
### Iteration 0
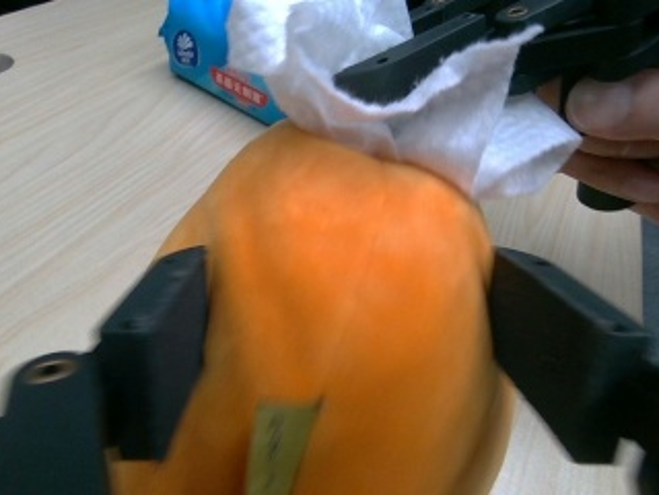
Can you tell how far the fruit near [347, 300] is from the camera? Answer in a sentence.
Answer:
The camera is 80 mm from the fruit near [347, 300].
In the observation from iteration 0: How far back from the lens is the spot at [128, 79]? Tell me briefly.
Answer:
About 369 mm.

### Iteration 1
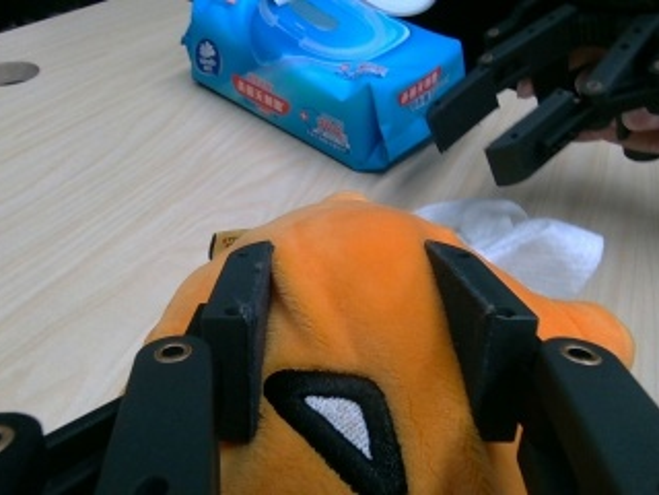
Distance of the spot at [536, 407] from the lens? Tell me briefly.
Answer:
72 mm or so.

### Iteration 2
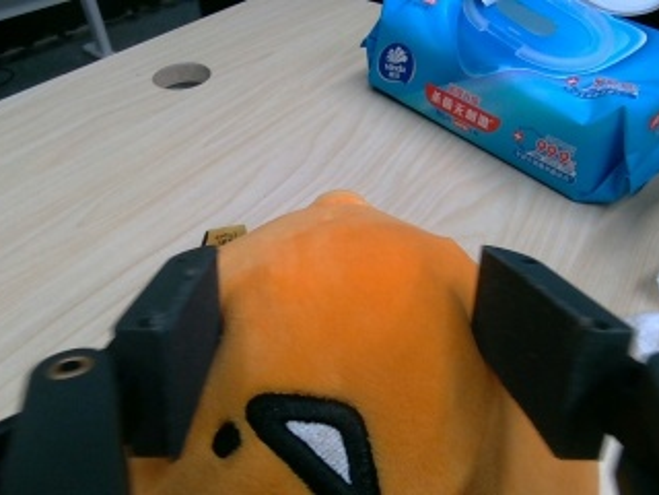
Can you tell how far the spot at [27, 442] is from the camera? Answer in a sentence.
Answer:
The spot at [27, 442] sits about 48 mm away.
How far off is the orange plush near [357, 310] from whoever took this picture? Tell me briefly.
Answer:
Maybe 98 mm.
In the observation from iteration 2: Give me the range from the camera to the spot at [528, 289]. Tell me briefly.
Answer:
84 mm, roughly.
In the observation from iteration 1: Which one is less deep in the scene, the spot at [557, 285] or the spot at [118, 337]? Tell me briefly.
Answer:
Looks like the spot at [118, 337].
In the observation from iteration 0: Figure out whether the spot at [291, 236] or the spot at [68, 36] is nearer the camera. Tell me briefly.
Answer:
The spot at [291, 236], it seems.
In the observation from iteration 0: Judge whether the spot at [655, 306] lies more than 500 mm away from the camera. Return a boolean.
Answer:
True
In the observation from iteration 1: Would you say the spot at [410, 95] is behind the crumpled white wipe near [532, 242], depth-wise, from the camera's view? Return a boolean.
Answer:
True
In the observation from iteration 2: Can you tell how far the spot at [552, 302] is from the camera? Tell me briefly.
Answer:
Looks like 77 mm.
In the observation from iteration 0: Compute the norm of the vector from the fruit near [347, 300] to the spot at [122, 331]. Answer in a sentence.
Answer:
That's roughly 37 mm.
